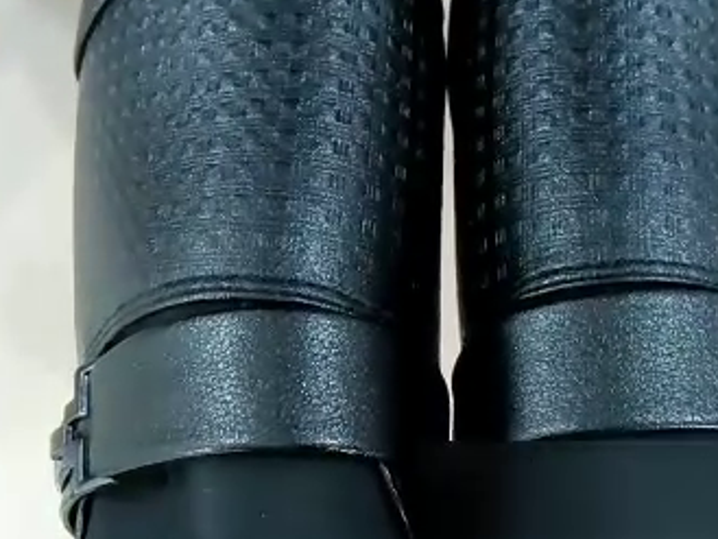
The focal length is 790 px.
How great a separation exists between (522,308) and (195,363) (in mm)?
48

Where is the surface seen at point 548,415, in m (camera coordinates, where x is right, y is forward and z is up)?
(0.026, 0.105, -0.020)

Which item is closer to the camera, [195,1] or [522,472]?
[522,472]

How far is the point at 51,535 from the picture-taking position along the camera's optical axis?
38.4 cm

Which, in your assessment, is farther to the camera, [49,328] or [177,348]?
[49,328]

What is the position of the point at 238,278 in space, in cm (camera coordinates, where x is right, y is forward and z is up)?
(-1.8, 11.7, -0.1)

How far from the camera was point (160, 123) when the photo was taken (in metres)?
0.13

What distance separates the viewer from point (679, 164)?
11.1 cm

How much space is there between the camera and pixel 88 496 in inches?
4.72

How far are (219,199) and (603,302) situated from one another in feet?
0.20

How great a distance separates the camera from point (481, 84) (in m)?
0.13

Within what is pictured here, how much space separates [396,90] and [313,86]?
0.01 meters

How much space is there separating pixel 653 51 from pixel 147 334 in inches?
3.51

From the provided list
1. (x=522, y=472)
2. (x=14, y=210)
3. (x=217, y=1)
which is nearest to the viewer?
(x=522, y=472)

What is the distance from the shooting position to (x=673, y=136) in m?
0.11

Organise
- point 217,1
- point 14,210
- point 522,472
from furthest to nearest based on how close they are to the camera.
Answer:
point 14,210
point 217,1
point 522,472

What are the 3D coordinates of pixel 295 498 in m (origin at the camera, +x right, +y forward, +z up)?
(-0.009, 0.108, -0.032)

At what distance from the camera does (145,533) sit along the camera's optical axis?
0.11 m

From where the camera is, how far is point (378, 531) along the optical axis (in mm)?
110

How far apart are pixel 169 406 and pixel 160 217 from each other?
30 mm

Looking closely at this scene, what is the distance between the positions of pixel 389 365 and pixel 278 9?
0.201 feet

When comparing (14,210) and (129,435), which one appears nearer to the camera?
(129,435)

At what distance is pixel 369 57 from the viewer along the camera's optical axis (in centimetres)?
13.1
